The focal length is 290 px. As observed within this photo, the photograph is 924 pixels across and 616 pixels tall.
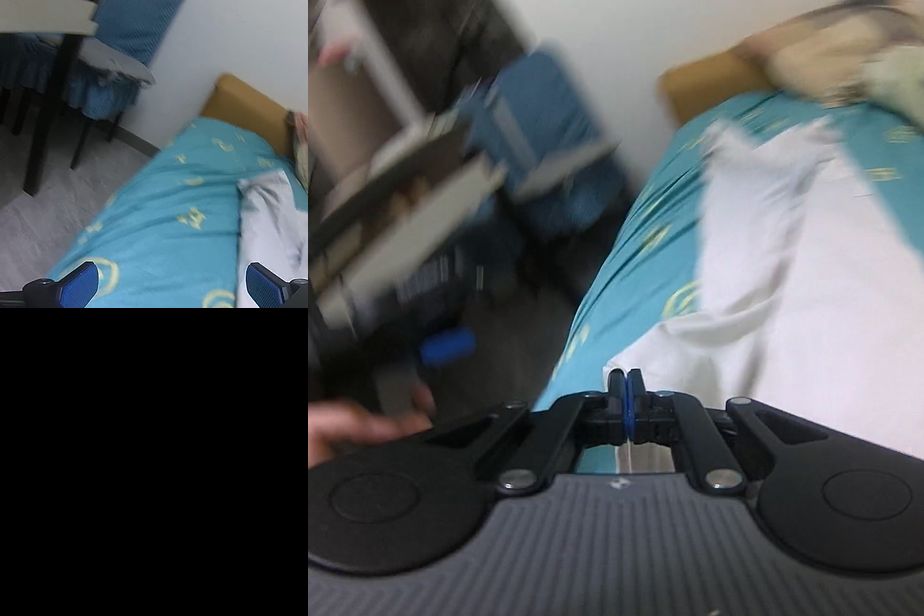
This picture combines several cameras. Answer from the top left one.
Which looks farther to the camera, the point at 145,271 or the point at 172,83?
the point at 172,83

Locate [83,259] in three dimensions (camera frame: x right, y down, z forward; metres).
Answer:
(-0.091, 0.130, 0.336)

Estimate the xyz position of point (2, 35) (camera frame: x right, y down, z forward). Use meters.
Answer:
(-0.625, -0.513, 0.994)

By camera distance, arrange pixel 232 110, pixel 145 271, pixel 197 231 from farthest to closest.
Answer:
pixel 232 110, pixel 197 231, pixel 145 271

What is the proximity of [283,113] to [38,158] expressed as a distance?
0.966 meters

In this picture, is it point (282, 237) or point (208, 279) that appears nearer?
point (208, 279)

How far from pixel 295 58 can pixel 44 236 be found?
1.229 metres

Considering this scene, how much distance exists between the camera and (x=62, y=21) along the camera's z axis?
54.7 cm

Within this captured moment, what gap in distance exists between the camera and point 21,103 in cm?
113.6

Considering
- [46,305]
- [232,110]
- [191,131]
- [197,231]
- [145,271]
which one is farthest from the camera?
[232,110]

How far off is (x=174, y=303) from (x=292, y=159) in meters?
0.980

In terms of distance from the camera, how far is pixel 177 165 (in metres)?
0.621

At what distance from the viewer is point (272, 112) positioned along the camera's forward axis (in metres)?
1.110

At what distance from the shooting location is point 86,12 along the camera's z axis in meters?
0.605

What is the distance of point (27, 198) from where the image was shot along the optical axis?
903mm

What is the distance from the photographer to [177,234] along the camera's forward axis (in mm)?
412

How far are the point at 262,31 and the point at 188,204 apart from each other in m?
1.006

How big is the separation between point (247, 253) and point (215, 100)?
851 mm

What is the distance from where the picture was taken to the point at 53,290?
8.8cm

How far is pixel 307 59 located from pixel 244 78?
31.0 cm

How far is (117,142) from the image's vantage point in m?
1.486

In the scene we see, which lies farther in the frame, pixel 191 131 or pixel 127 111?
pixel 127 111

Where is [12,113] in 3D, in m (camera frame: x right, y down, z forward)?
(-0.708, -0.226, 1.301)
